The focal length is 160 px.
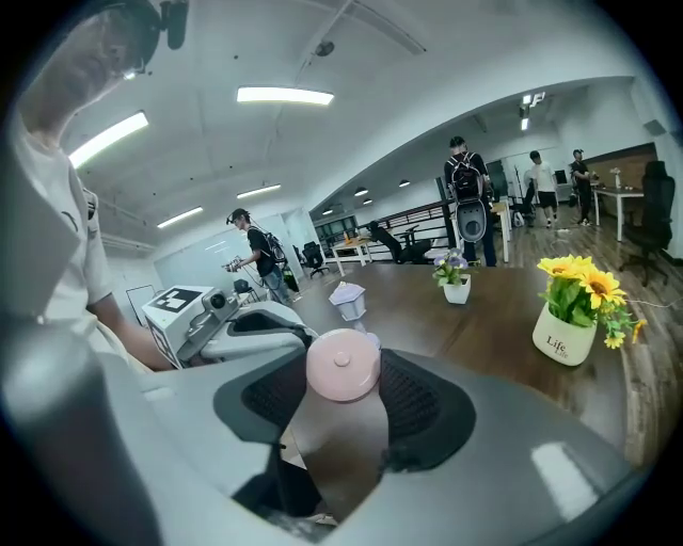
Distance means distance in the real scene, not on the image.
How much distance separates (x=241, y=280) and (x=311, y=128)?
4386mm

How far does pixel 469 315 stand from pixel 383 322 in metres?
0.242

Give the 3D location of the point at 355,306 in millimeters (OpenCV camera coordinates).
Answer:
(24, 78, 331)

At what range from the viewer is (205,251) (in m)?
3.768

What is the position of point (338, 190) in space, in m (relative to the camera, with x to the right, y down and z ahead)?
(-0.163, -2.219, 4.188)

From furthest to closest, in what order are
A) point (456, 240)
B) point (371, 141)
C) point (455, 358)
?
point (371, 141)
point (456, 240)
point (455, 358)

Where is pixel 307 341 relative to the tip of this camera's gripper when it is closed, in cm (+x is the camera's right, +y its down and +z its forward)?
(-2.4, 0.7, 1.9)

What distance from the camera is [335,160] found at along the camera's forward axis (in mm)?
3547

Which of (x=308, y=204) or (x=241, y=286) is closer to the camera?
(x=241, y=286)

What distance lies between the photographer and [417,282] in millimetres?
637

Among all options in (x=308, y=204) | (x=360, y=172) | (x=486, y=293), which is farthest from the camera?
(x=308, y=204)

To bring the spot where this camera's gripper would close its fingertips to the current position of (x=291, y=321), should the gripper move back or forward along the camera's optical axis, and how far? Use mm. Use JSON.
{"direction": "forward", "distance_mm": 40}

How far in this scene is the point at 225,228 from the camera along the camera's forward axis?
4.066m

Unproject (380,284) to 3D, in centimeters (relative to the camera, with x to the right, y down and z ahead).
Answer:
(17.3, 7.0, 76.1)

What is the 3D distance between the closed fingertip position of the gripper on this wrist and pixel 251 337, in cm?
7.8

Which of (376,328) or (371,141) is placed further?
(371,141)

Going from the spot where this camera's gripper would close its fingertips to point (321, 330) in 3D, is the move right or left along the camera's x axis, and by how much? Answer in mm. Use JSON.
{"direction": "left", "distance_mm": 74}

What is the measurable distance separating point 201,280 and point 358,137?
5414 mm

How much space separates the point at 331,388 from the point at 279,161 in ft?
17.524

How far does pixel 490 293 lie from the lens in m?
0.379

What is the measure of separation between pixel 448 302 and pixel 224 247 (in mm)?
5362

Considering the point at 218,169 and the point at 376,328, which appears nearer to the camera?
the point at 376,328

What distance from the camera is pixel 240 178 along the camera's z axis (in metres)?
3.778

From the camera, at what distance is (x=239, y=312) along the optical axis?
0.538 ft

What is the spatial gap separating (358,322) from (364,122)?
3.666 metres

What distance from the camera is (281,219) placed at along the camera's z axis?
5243mm

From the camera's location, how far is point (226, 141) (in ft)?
7.378
